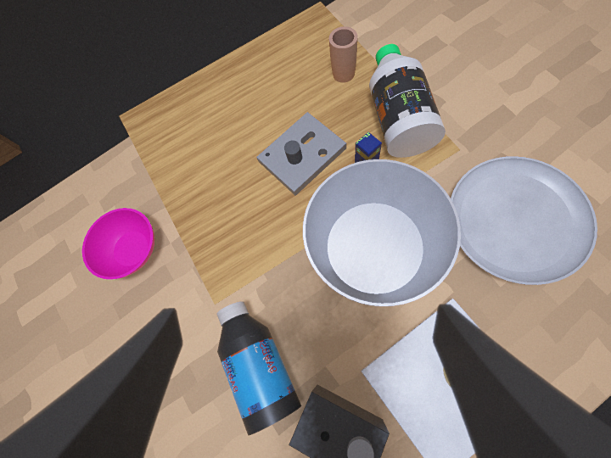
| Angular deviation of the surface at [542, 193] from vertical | 90 deg |
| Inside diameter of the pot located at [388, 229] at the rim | 13.9 centimetres |
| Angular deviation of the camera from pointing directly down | 20 deg |
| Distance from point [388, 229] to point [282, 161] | 15.1 centimetres |
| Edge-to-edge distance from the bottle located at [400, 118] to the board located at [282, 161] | 4.4 centimetres |
